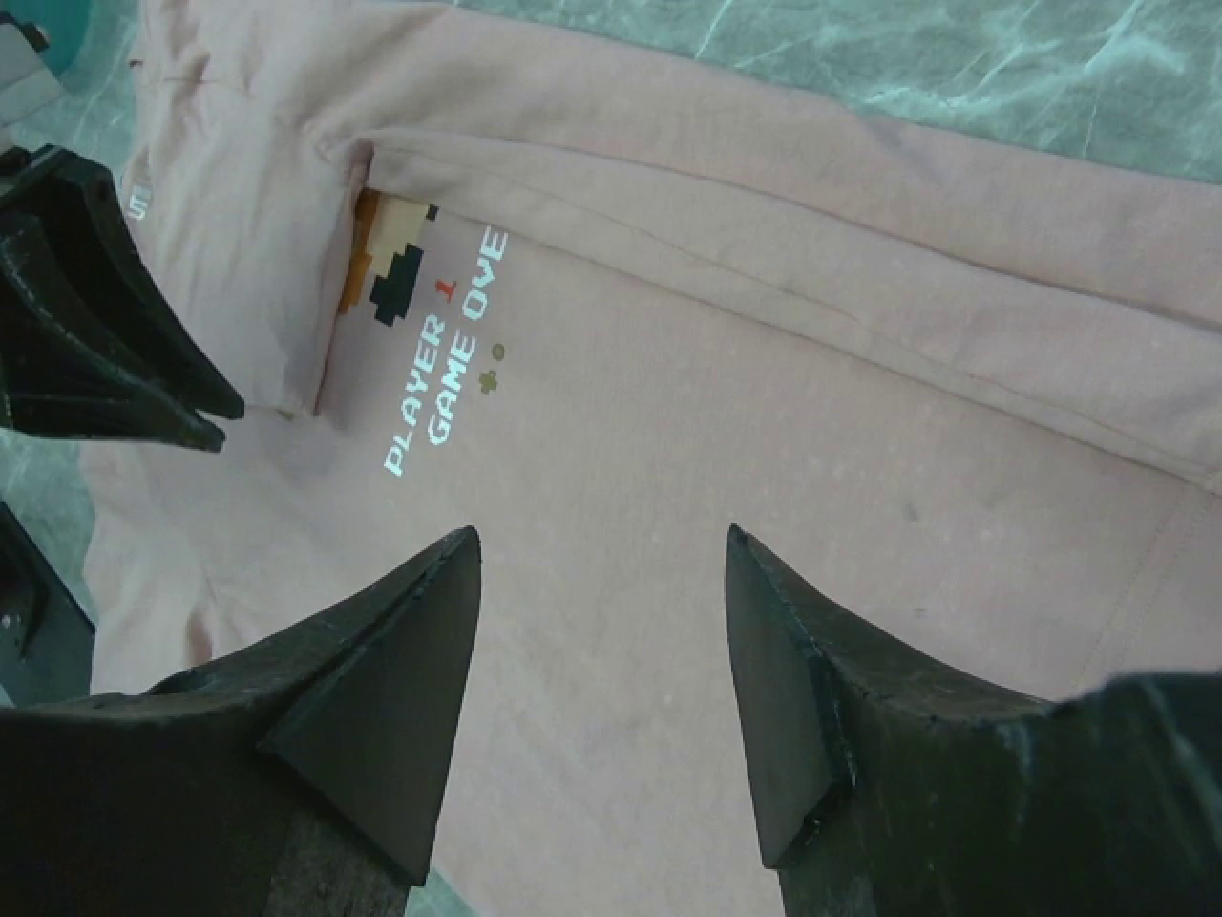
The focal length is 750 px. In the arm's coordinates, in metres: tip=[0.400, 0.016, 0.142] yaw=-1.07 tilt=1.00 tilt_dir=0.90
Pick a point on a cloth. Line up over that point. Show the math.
Cloth: pixel (638, 300)
Going straight down, the gripper lands at: (809, 511)
Gap right in the image ≈ -0.066 m
Gap up in the image ≈ 0.079 m
Image right, in the arm's axes = (cos(yaw), sin(yaw)) = (cos(-1.07), sin(-1.07)) = (0.480, -0.877)
Image up, in the arm's axes = (-sin(yaw), cos(yaw)) = (0.877, 0.480)
Move = gap right * image right + gap up * image up = -0.066 * (0.480, -0.877) + 0.079 * (0.877, 0.480) = (0.038, 0.096) m
Target = tip + move = (0.400, 0.016) + (0.038, 0.096) = (0.438, 0.112) m
Distance to move = sqrt(0.038^2 + 0.096^2) = 0.103 m
Lined up to begin with (within 0.02 m)? 0.103 >= 0.02, so no
